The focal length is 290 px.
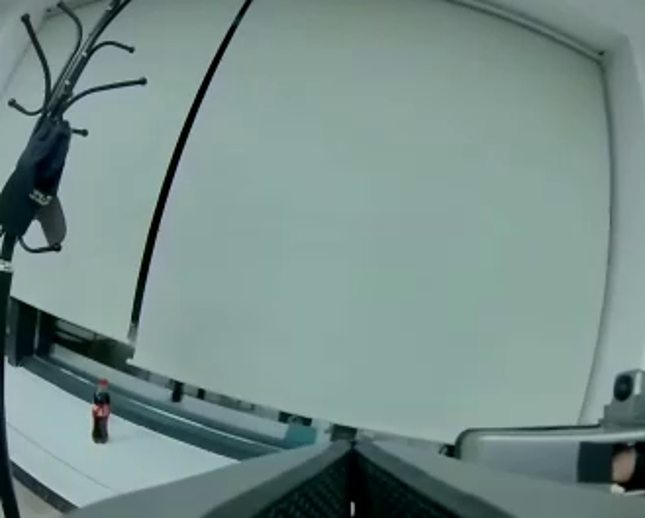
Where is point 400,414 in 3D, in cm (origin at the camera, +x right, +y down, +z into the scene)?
(25.1, 50.7, 85.8)

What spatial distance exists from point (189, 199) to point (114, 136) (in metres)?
0.529

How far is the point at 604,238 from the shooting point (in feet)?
2.918

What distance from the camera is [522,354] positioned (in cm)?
85.2

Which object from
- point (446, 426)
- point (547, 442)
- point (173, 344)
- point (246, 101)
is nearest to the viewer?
point (547, 442)

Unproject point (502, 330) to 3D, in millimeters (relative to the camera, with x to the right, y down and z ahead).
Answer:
(609, 232, 873)

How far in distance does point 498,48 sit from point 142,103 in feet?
5.065

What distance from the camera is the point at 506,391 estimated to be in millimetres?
836

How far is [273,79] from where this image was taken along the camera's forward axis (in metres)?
1.094

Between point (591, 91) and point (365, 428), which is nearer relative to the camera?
point (365, 428)

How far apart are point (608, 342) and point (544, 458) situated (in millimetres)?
1197

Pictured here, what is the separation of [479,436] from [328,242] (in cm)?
86.3

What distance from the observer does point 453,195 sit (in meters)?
0.959

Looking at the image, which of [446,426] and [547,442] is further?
[446,426]

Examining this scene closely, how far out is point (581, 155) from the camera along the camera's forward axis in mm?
947

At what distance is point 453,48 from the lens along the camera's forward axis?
1055 mm

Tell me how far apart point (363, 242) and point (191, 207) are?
62.5 centimetres

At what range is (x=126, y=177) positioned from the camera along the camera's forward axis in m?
1.090

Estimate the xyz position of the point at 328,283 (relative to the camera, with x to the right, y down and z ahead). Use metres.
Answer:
(0.018, 0.078, 0.950)

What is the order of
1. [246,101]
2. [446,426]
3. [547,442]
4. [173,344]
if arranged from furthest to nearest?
[246,101] > [173,344] > [446,426] > [547,442]

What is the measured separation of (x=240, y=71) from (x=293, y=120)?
351 millimetres

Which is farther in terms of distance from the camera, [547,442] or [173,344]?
[173,344]

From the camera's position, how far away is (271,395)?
2.976ft
